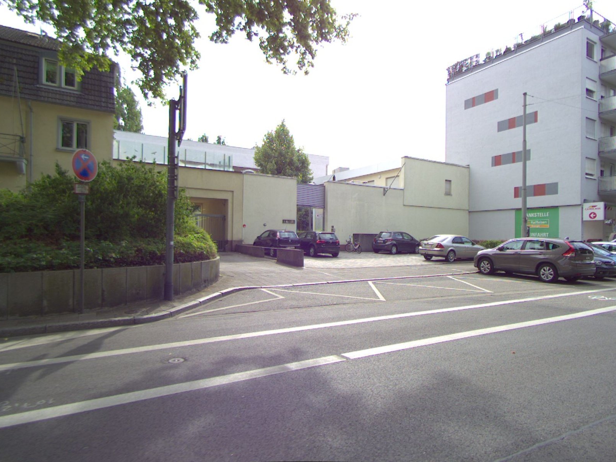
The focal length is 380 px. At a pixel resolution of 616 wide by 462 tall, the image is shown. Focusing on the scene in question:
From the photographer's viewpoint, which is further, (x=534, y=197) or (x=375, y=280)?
(x=534, y=197)

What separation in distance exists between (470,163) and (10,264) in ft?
116

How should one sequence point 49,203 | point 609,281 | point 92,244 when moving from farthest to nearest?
point 609,281 > point 49,203 > point 92,244

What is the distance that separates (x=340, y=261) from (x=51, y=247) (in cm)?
1235

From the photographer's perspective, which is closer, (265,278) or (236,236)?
(265,278)

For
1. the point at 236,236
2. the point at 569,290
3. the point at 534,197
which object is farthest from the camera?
the point at 534,197

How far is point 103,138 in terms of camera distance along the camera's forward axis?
20.2 meters

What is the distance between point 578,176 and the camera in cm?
2747

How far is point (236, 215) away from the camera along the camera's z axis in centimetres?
2435

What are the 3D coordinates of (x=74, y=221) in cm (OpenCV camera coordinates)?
(-520, -20, 848)

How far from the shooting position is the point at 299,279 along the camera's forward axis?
12.6 m

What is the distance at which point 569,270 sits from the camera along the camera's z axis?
13.7 meters

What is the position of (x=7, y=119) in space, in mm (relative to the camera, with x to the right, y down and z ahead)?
(-14271, -5067, 18066)

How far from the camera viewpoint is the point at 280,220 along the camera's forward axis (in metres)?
25.9

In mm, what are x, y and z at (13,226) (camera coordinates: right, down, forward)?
(-5882, -78, 7590)

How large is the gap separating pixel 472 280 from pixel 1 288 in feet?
42.0

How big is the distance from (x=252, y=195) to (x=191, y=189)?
3.85 meters

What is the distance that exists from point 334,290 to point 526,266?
8859 mm

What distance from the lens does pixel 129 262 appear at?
27.5 feet

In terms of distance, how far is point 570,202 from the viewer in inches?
1095

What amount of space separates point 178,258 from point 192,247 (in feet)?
2.31

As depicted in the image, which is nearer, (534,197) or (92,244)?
(92,244)

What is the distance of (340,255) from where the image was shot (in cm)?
2073
